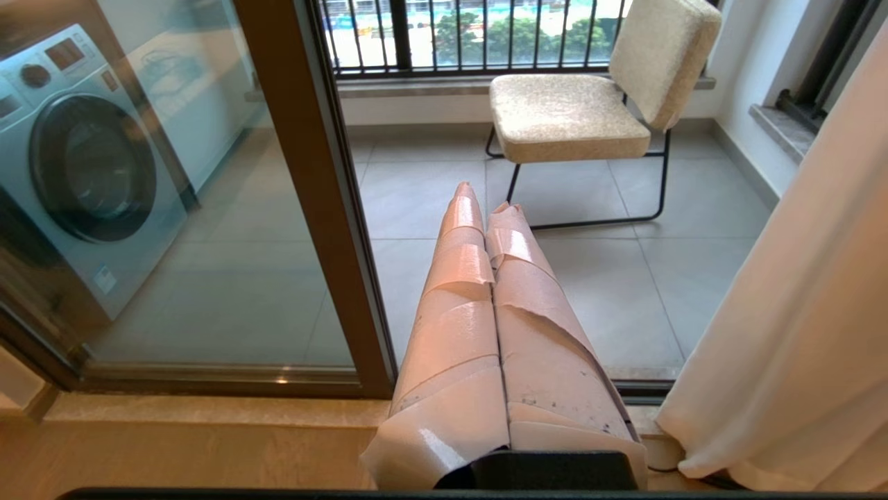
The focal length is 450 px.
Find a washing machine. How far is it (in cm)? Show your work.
Pixel: (84, 174)
Edge pixels: (7, 57), (152, 269)
Size in the image = sqrt((152 - 7)**2 + (269 - 57)**2) = 257 px
Real size ~ 44.9 cm
Distance = focal length * real size / size in the image = 450 * 44.9 / 257 = 78.6 cm
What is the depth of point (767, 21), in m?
1.850
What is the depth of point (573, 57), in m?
2.299
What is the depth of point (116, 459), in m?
1.171
